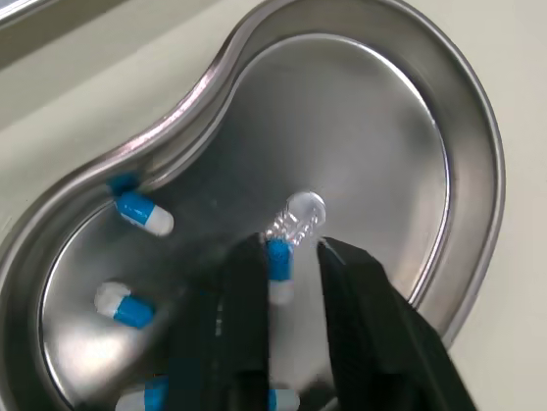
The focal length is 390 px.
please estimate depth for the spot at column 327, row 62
around 0.146 meters
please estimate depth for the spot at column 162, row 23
around 0.138 meters
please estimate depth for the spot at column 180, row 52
around 0.138 meters
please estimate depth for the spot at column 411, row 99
around 0.154 meters
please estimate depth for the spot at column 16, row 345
around 0.098 meters
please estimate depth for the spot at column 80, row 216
around 0.112 meters
